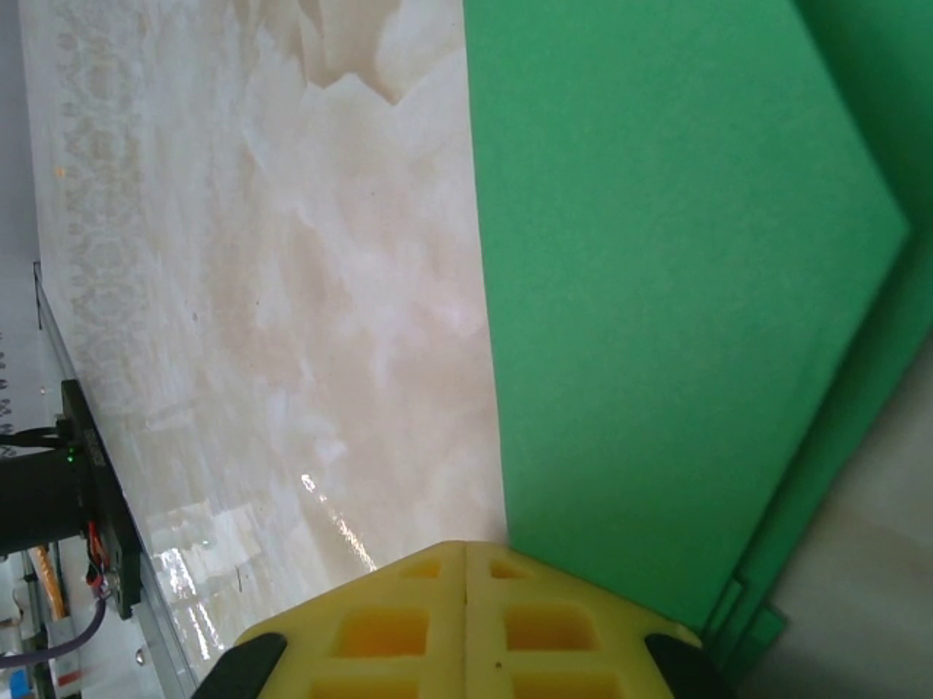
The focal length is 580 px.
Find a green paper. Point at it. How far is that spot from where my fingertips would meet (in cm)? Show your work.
Where the fingertips would meet: pixel (470, 571), depth ≈ 9.3 cm
Green paper: pixel (691, 229), depth ≈ 6.3 cm
Forward = object depth - fingertip depth = 6.3 - 9.3 = -3.0 cm
Right of the fingertips ≈ 2.4 cm
Down from the fingertips ≈ -4.9 cm
Straight-line distance = √(forward² + right² + down²) = √((-3.0)² + 2.4² + (-4.9)²) = 6.2 cm
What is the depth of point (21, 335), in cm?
60.2
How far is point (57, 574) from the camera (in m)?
0.726
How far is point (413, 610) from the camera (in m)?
0.070
